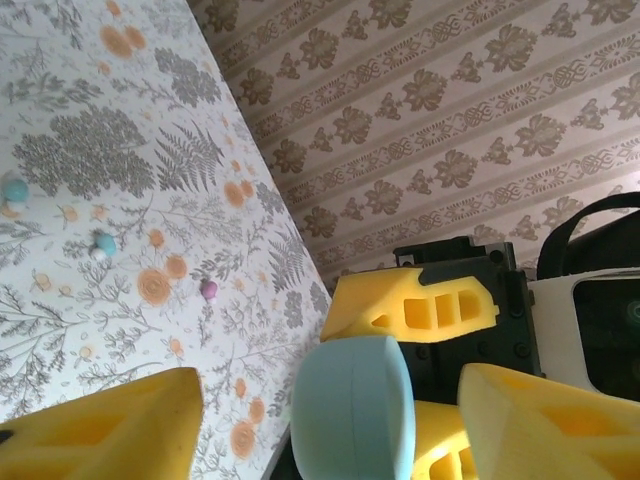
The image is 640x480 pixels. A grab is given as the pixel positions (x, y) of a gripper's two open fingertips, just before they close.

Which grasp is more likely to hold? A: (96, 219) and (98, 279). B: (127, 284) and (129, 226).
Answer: A

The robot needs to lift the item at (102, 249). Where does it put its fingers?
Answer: [[64, 244], [131, 256]]

